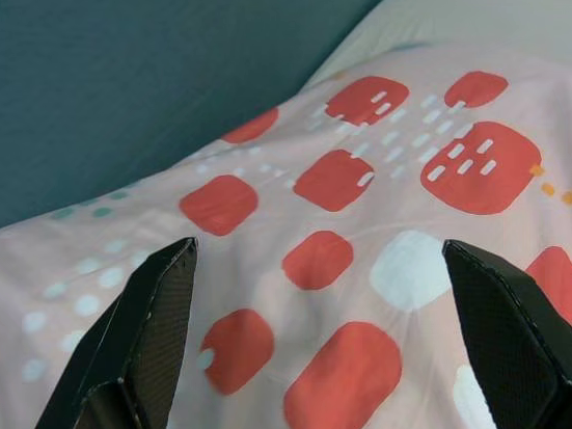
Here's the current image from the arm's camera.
1. Ranking the surface at [444, 224] and the surface at [150, 206] by distance from the camera, which comes out farther?
the surface at [150, 206]
2. Which object, the surface at [291, 402] or the surface at [127, 83], has more distance to the camera?
the surface at [127, 83]
3. What distance separates the surface at [127, 83] from the surface at [529, 151]? In millimeters, please.
about 323 millimetres
4. camera to the surface at [457, 53] distance pls
In millimeters, please.
about 388 millimetres
5. Find the depth of the surface at [242, 226]. In millimeters, please.
about 305 millimetres
6. what is distance between the surface at [457, 53] and the surface at [444, 224]
In millimeters, please.
about 200 millimetres
